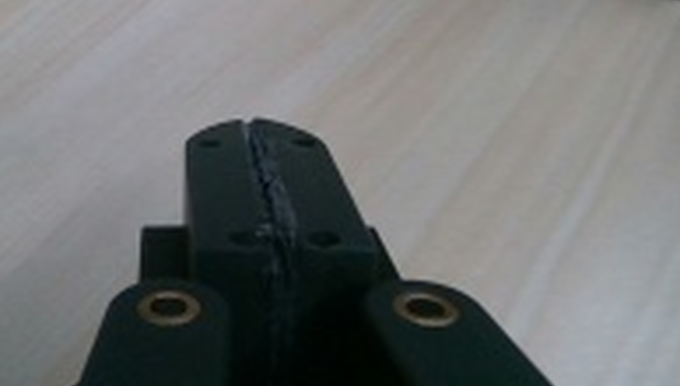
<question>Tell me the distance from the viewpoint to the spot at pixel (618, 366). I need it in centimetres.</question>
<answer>Roughly 17.5 centimetres from the viewpoint.</answer>
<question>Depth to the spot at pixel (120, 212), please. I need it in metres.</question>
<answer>Estimated at 0.153 metres.</answer>
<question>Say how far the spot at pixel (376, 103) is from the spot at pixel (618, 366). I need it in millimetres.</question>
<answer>About 75 millimetres apart.</answer>
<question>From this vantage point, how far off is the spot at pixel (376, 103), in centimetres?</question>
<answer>The spot at pixel (376, 103) sits about 18.5 centimetres away.</answer>
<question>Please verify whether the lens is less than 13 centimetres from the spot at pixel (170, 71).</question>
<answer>No.</answer>
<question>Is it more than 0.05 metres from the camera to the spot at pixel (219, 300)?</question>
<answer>Yes.</answer>
